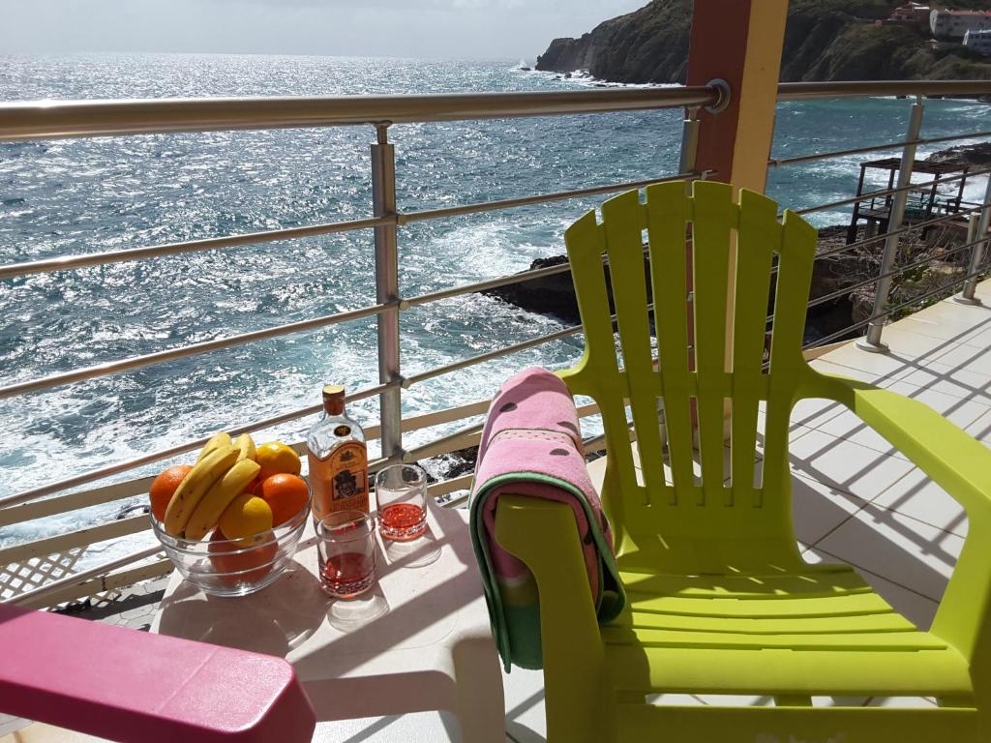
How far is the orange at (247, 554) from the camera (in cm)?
98.2
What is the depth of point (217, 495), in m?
0.958
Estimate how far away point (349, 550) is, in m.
1.053
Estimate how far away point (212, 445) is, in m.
1.071
